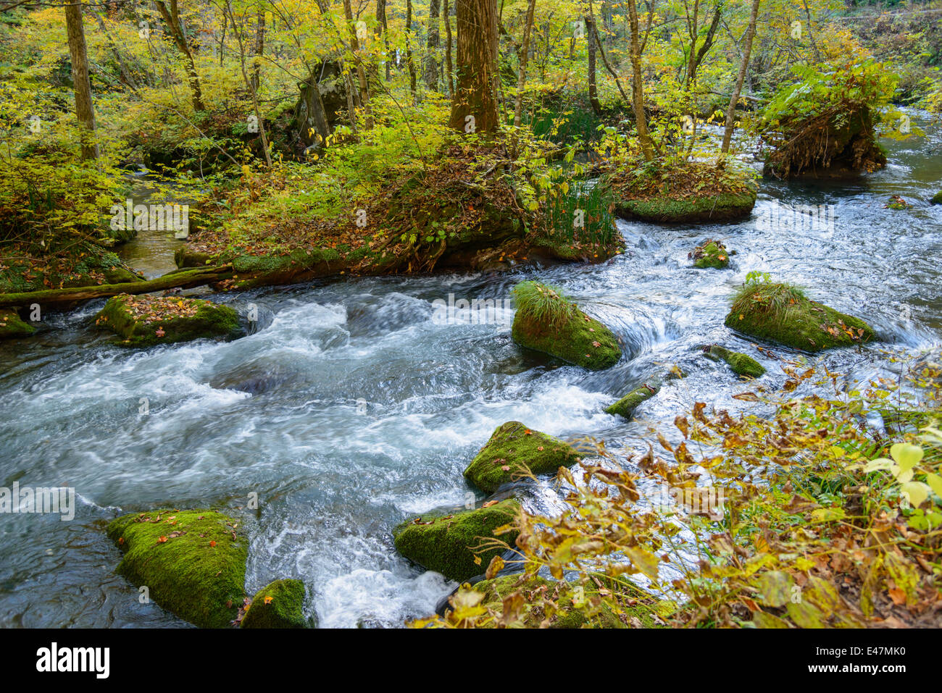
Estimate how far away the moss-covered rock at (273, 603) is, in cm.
295.7
